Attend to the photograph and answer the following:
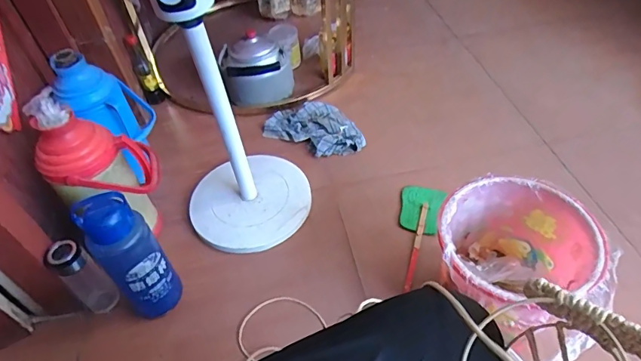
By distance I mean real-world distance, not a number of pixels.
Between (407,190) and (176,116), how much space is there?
0.75 meters

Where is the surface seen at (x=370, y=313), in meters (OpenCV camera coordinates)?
(0.049, 0.130, 0.428)

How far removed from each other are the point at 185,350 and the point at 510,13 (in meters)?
1.63

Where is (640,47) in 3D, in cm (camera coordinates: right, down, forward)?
(104.6, -43.2, 142.7)

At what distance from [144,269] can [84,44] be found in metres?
0.68

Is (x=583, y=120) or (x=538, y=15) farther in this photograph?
(x=538, y=15)

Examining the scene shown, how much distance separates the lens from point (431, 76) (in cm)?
145.3

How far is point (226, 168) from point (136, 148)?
0.28m

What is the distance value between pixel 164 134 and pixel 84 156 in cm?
50.3

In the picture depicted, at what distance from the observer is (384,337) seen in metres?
0.38

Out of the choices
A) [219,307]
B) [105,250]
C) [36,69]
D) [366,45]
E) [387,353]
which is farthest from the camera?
[366,45]

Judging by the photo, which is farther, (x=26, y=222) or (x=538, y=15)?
(x=538, y=15)

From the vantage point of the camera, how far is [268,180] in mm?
1114

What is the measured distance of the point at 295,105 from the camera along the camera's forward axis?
1342mm

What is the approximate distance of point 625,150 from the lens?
1162 mm

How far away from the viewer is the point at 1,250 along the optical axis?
2.492ft

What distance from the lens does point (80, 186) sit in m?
0.84

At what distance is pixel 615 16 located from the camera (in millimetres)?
1586

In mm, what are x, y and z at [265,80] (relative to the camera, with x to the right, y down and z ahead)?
(-161, -294, 1286)

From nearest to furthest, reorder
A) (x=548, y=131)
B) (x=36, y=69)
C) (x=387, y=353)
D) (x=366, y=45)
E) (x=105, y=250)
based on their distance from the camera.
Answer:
(x=387, y=353)
(x=105, y=250)
(x=36, y=69)
(x=548, y=131)
(x=366, y=45)

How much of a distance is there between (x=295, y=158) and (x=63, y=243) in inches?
22.96

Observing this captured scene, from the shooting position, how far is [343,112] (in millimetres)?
1331

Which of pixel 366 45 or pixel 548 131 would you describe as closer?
pixel 548 131
